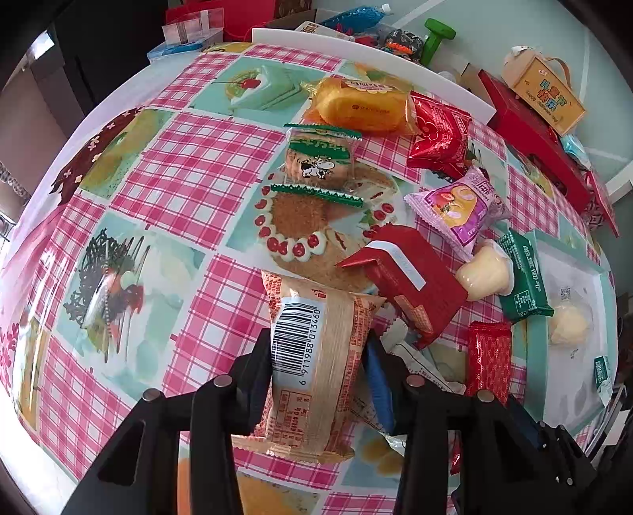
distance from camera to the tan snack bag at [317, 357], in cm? About 9.8 centimetres.
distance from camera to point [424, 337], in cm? About 13.7 centimetres.
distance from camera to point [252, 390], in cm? About 7.2 centimetres.
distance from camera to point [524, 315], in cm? About 14.4 centimetres.
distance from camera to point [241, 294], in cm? About 14.4 centimetres.
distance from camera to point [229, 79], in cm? About 21.6 centimetres.
